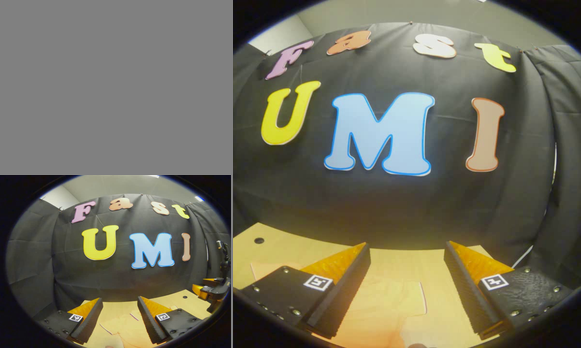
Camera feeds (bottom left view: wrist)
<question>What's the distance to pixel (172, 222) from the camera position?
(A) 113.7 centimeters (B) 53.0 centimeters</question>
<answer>(B)</answer>
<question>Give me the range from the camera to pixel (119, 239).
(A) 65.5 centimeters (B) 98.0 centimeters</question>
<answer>(A)</answer>
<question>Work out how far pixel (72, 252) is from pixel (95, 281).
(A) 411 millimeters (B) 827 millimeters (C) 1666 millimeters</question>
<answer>(A)</answer>
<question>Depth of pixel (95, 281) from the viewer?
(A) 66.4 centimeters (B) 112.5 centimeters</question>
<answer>(A)</answer>
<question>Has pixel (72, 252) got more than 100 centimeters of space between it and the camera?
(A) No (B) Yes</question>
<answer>(A)</answer>
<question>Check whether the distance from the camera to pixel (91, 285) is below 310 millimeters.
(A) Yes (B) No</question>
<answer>(B)</answer>
